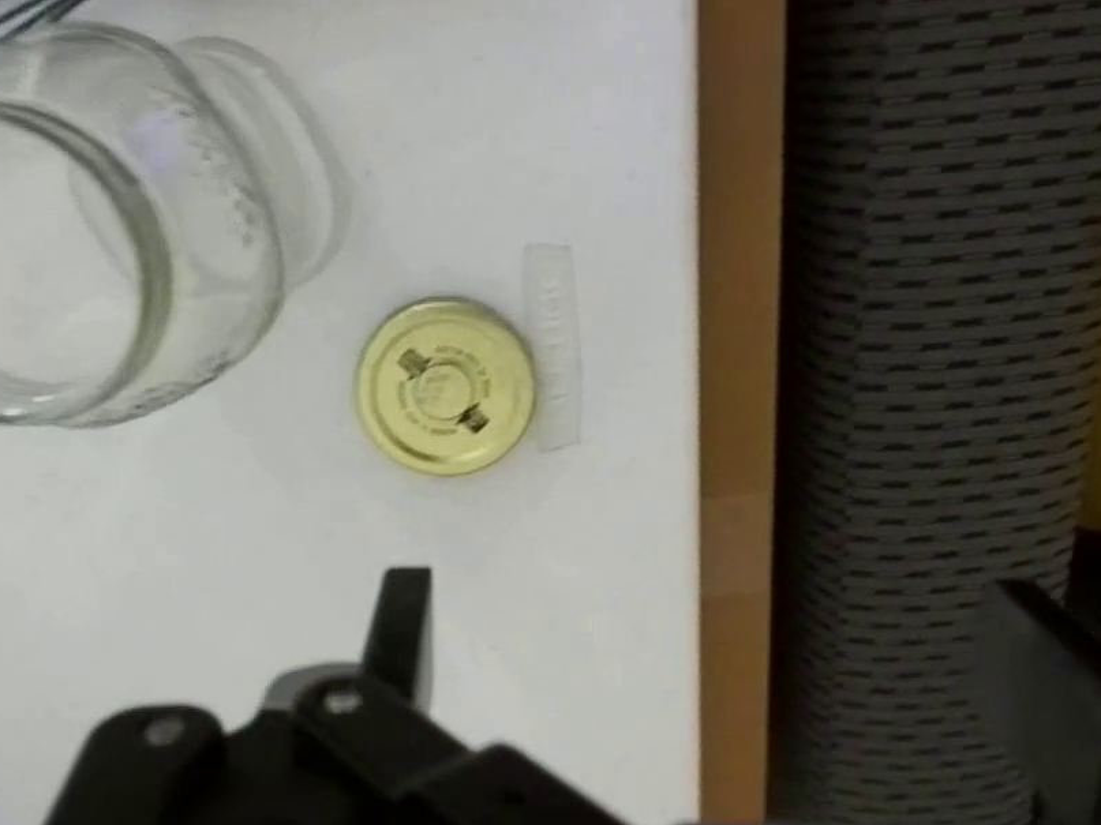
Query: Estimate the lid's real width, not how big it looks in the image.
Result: Best guess: 6.6 cm.
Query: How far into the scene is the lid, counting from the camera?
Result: Around 36.3 cm.
